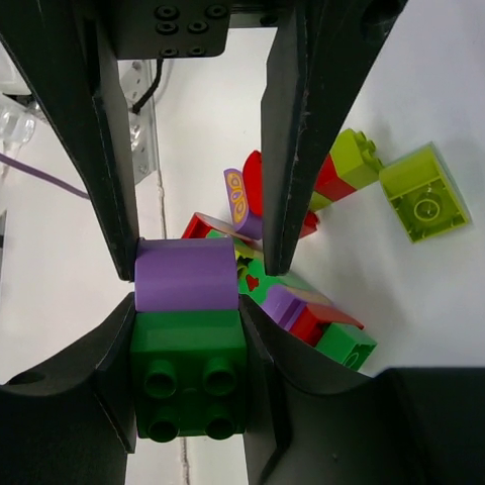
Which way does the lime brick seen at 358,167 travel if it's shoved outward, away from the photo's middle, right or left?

Right.

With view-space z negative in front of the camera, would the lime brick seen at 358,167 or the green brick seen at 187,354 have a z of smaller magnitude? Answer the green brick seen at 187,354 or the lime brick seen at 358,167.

The green brick.

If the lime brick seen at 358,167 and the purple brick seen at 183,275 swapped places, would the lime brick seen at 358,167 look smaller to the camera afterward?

No.

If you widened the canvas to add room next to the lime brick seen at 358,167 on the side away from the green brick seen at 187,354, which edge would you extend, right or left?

Right.

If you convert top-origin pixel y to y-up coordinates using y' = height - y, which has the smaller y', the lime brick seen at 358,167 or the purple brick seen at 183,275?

The purple brick.

